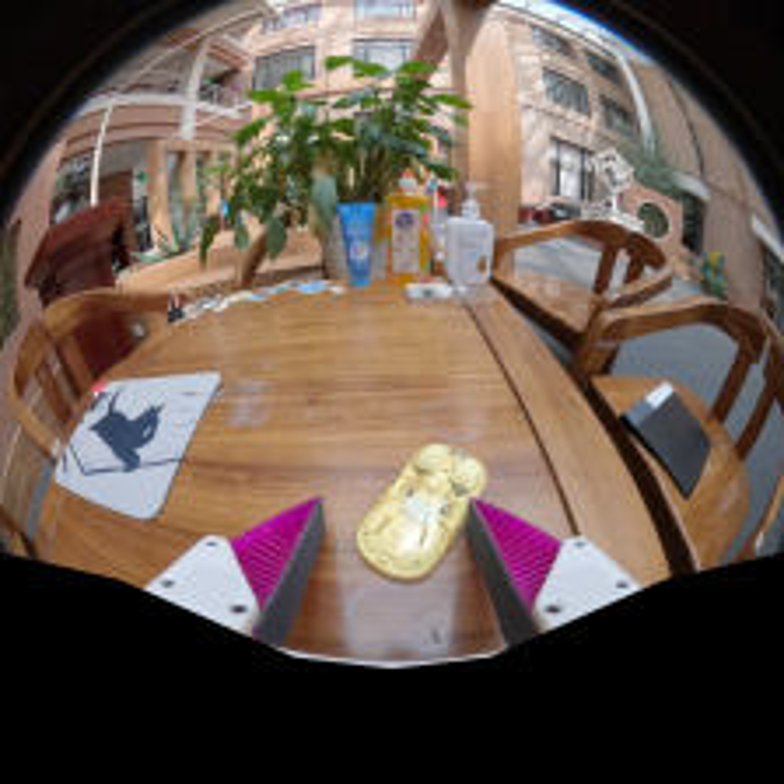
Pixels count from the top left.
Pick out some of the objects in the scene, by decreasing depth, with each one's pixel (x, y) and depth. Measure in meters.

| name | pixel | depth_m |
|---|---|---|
| wooden chair | [565, 313] | 0.863 |
| white pump bottle | [467, 236] | 0.490 |
| blue squeeze tube | [358, 218] | 0.481 |
| yellow dish soap bottle | [407, 211] | 0.460 |

